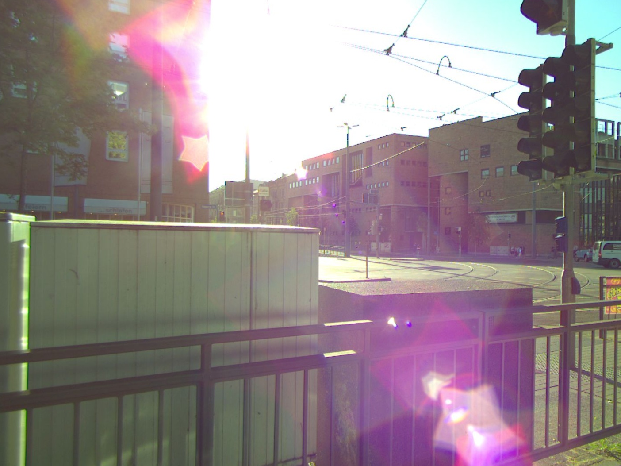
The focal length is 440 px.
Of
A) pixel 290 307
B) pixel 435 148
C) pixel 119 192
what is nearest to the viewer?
pixel 290 307

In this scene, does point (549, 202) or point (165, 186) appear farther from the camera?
point (549, 202)

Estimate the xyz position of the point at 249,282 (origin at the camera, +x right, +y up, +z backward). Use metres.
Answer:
(-2.12, -1.66, -15.60)

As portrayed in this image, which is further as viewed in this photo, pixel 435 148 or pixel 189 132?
pixel 435 148

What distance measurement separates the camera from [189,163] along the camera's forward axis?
91.9ft

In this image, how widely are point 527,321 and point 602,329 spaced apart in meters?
1.30

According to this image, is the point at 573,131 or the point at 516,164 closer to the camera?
the point at 573,131

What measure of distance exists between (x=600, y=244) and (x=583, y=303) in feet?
72.0

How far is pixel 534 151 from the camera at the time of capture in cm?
502

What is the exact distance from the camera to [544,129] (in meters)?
5.14

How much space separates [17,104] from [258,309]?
8.54 metres

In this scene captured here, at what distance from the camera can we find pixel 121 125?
13.8 meters

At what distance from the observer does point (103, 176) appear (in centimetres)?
2622

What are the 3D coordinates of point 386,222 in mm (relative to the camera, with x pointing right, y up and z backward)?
(13895, 1841, -77885)

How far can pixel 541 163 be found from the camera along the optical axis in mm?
4967

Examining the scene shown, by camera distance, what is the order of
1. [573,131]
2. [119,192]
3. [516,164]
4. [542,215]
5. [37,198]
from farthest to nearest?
[542,215] → [119,192] → [37,198] → [516,164] → [573,131]

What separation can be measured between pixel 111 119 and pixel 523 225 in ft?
196

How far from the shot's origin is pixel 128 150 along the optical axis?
26754 mm

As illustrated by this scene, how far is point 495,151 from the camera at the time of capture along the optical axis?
64.6m

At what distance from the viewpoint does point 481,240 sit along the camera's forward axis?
60.5m

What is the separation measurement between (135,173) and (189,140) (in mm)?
6425

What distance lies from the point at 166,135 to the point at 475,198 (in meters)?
55.6

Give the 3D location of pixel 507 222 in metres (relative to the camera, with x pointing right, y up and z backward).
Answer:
(29.50, 1.48, -62.70)
